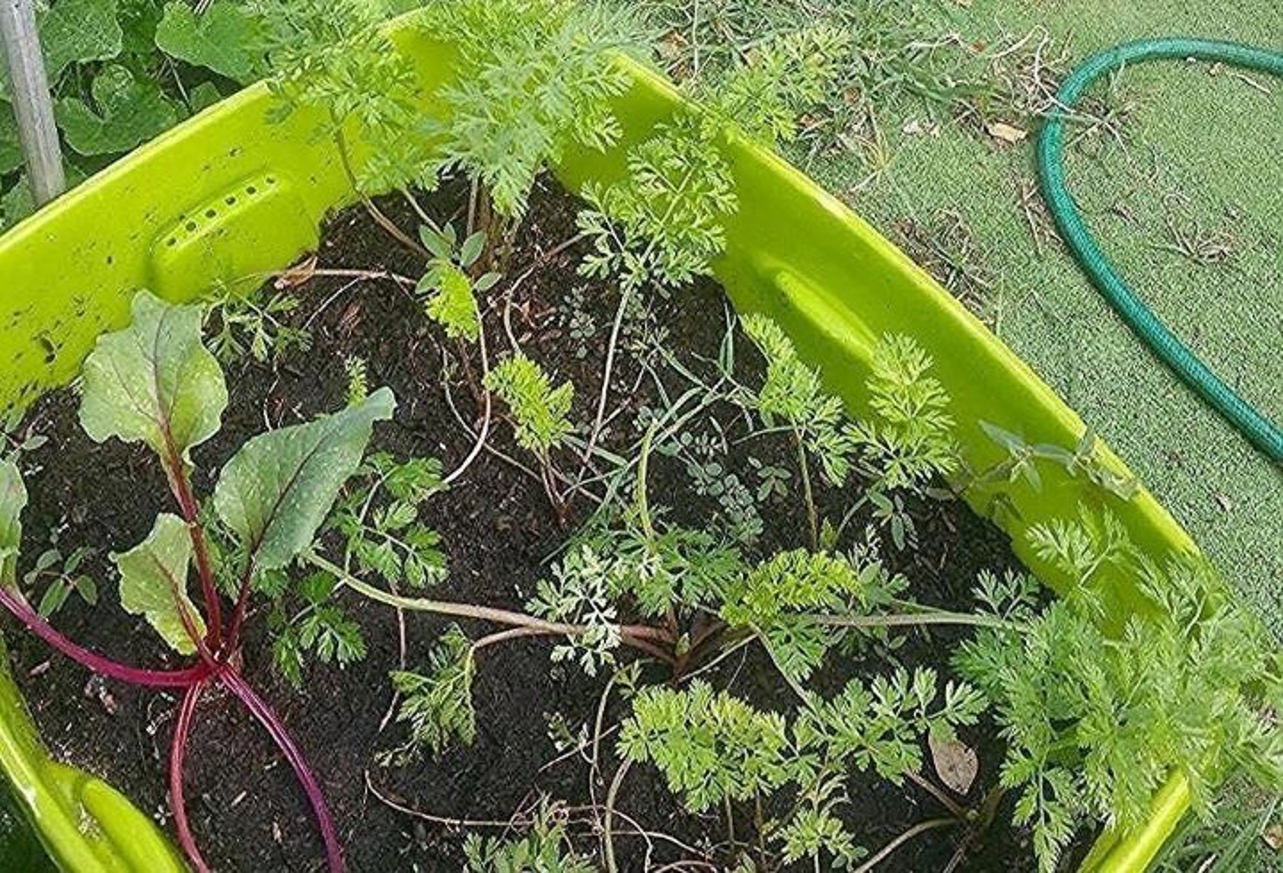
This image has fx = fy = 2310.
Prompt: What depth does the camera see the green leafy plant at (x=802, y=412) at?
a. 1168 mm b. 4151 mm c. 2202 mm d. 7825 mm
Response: a.

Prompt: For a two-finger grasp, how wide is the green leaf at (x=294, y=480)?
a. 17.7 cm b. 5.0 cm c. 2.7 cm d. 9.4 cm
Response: b.

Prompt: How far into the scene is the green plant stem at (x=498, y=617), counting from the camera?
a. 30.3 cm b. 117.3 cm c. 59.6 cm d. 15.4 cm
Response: b.

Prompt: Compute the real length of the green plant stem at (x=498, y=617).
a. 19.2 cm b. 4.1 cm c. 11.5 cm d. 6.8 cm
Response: a.

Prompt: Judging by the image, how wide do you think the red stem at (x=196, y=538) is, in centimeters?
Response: 0.5 cm

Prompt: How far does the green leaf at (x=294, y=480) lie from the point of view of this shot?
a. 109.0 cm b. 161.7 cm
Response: a.

